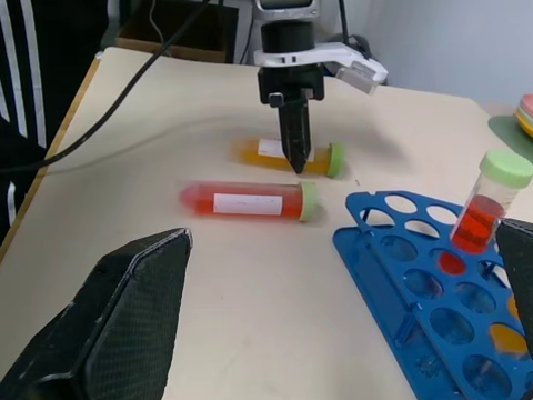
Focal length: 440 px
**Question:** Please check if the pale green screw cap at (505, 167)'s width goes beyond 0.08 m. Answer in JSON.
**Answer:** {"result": false}

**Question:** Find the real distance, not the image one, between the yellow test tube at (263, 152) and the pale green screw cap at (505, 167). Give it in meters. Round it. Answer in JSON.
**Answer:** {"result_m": 0.22}

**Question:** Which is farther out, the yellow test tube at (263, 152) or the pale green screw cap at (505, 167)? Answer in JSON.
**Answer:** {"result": "yellow test tube"}

